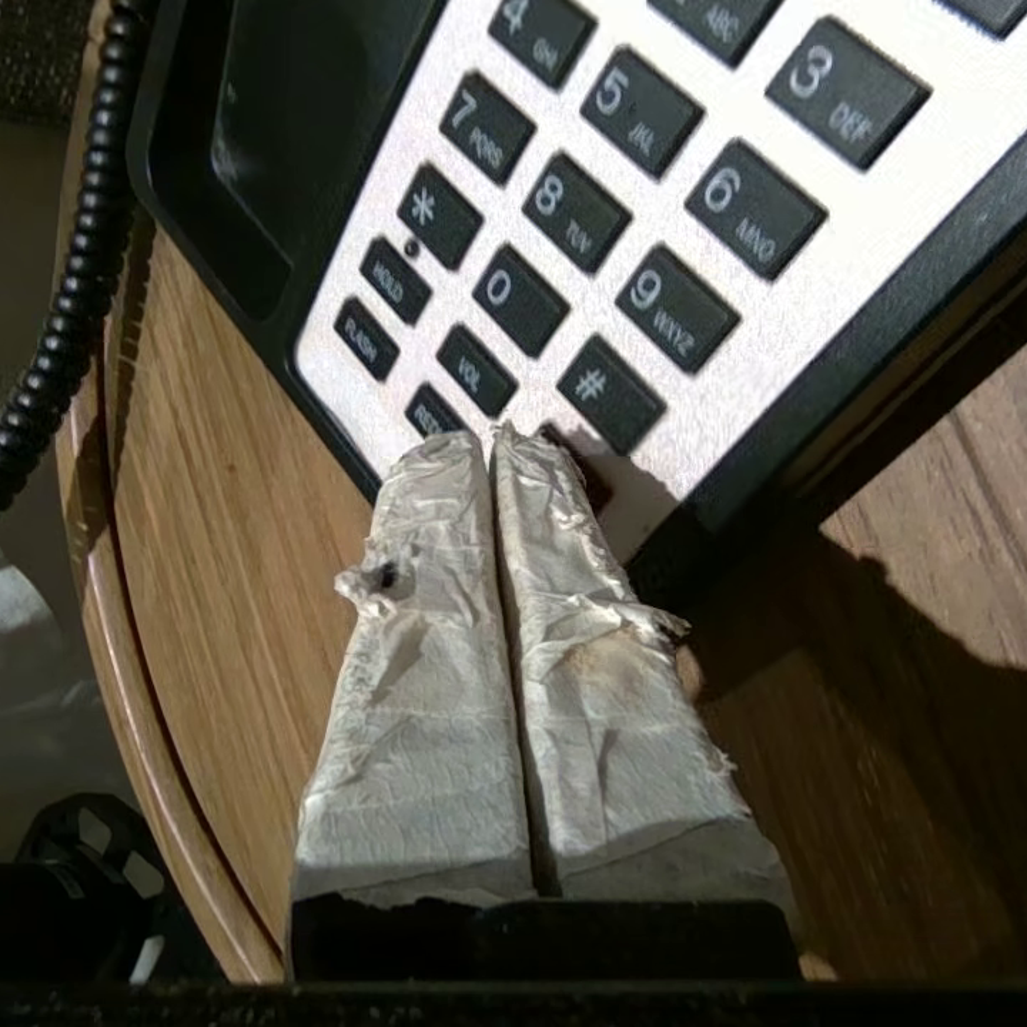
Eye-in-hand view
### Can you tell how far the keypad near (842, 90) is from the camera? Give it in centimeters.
9.7 cm.

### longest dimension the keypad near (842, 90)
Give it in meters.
0.014 m.

